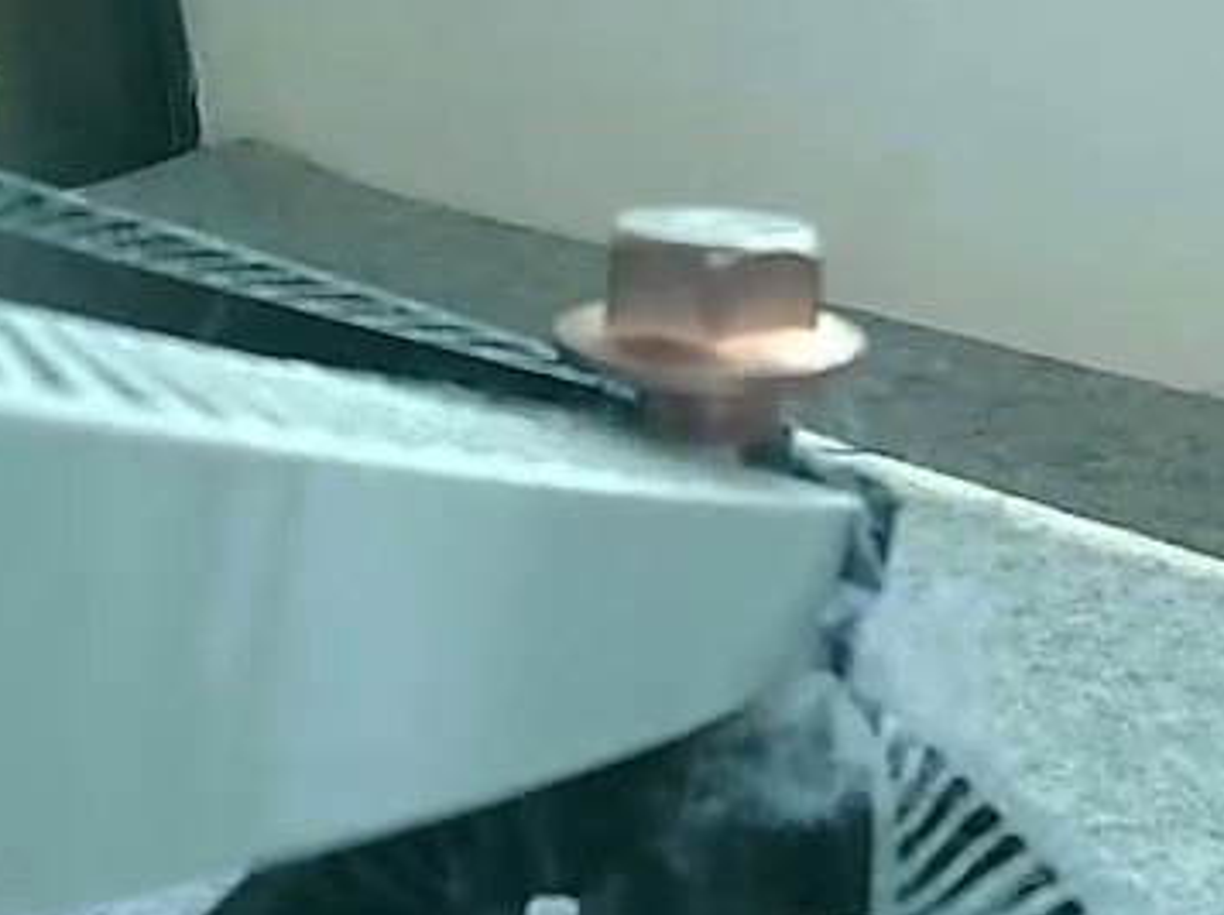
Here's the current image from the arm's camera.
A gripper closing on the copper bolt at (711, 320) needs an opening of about 1.6 cm.
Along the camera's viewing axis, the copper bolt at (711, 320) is 10.0 cm out.
